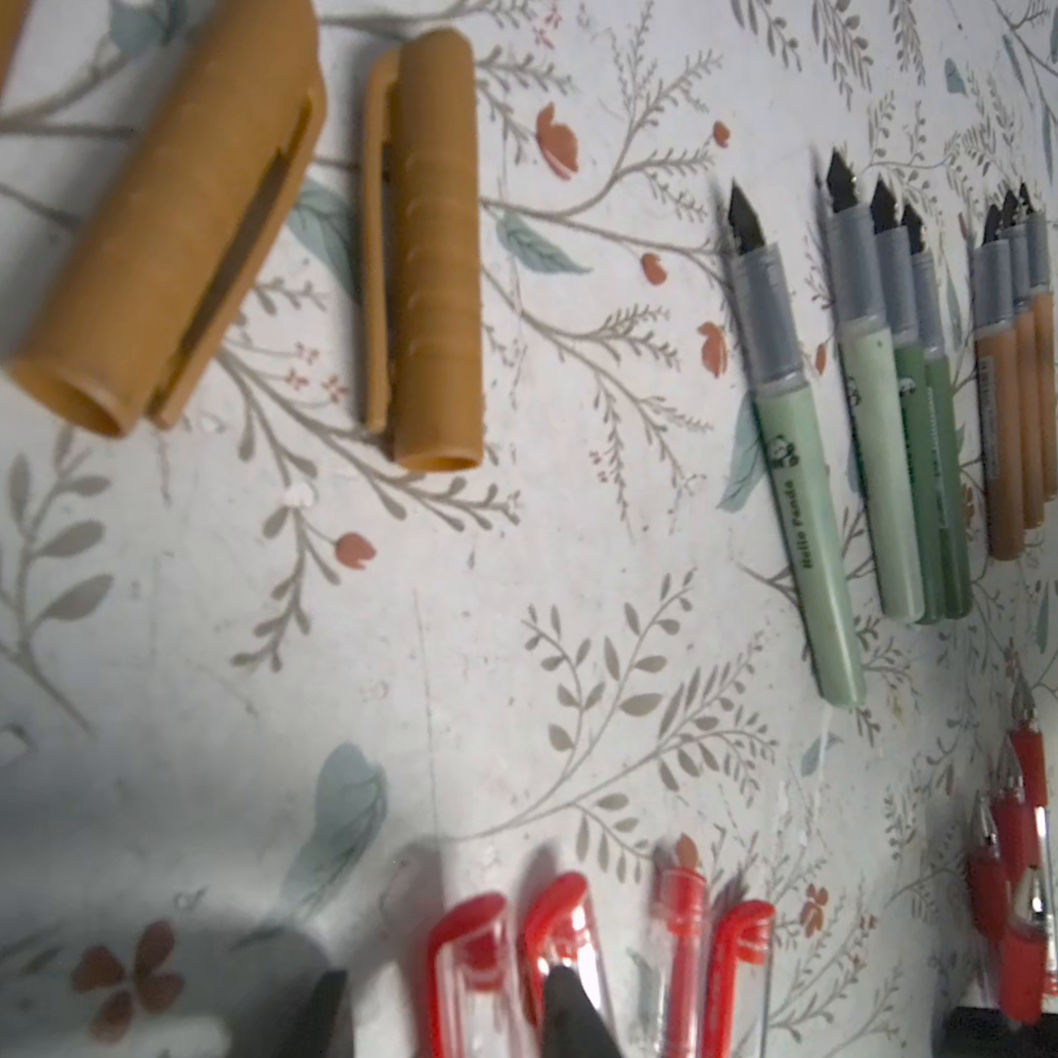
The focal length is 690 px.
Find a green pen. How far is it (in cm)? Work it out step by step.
Pixel: (774, 355)
Edges: (738, 189), (847, 707)
Span in the image = √((847 - 738)² + (707 - 189)²) = 529 px
Actual span ≈ 12.0 cm
Distance from the camera = focal length × actual span / span in the image = 690 × 12.0 / 529 = 15.7 cm
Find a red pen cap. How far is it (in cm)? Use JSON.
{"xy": [556, 935], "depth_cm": 11.6}
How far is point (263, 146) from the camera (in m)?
0.080
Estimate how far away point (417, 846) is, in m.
0.105
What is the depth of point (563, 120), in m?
0.125
